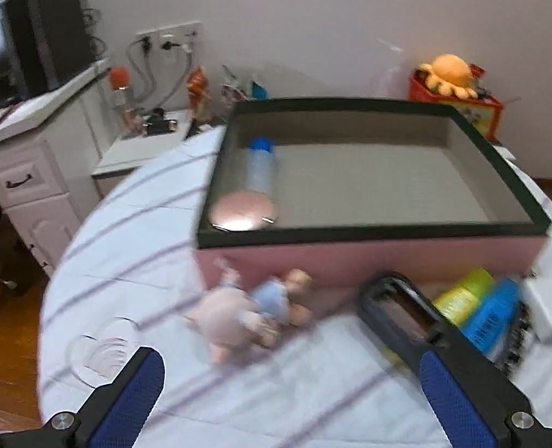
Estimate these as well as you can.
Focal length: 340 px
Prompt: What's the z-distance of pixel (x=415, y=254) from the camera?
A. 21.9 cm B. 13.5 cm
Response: A. 21.9 cm

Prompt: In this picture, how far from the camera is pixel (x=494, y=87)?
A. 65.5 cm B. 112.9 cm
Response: B. 112.9 cm

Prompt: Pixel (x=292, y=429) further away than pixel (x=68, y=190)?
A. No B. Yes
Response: A. No

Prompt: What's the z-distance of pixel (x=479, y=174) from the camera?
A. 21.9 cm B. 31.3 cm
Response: B. 31.3 cm

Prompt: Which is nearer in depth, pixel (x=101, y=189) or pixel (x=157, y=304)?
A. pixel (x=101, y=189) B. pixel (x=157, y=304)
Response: B. pixel (x=157, y=304)

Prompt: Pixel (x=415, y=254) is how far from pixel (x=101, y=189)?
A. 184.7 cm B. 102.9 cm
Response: B. 102.9 cm

